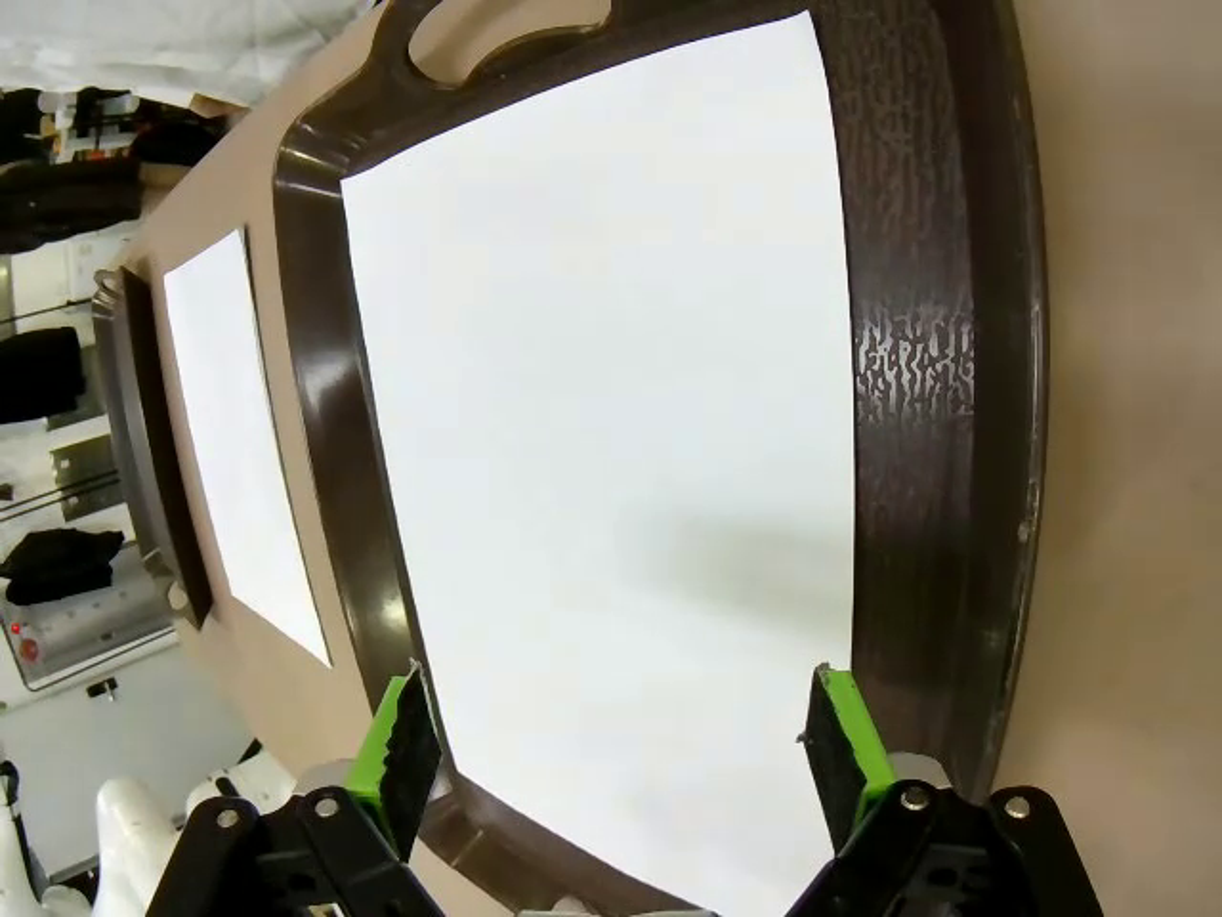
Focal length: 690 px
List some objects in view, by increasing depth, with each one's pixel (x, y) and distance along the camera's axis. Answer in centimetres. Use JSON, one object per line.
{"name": "brown plastic tray", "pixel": [930, 104], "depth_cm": 11.8}
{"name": "white paper sheet", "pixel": [606, 316], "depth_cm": 19.0}
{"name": "white paper sheet", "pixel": [210, 304], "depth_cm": 42.3}
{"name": "brown plastic tray", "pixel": [144, 451], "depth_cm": 69.5}

